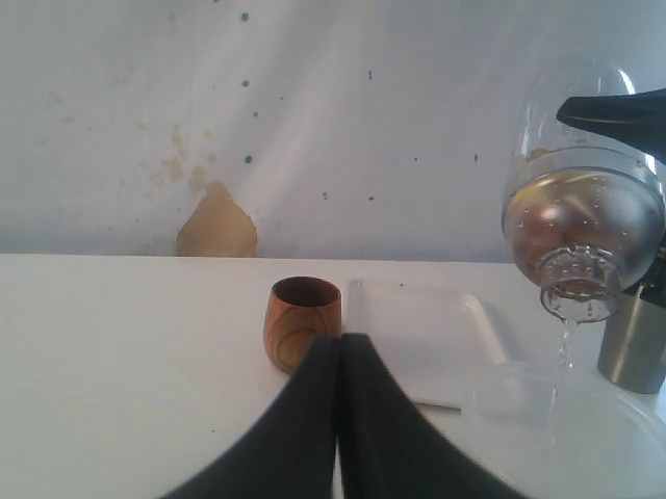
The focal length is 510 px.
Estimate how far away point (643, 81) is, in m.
0.645
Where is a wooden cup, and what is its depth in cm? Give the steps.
Position in the image: (295, 311)
Edges: (264, 325), (340, 325)
Apparent size = 340 - 264 = 76 px
True size ~ 6.1 cm
Distance from the camera = focal length * true size / apparent size = 510 * 6.1 / 76 = 40.9 cm
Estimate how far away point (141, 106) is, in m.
0.566
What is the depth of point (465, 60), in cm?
60.1
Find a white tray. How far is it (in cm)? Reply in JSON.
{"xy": [433, 337], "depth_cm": 49.3}
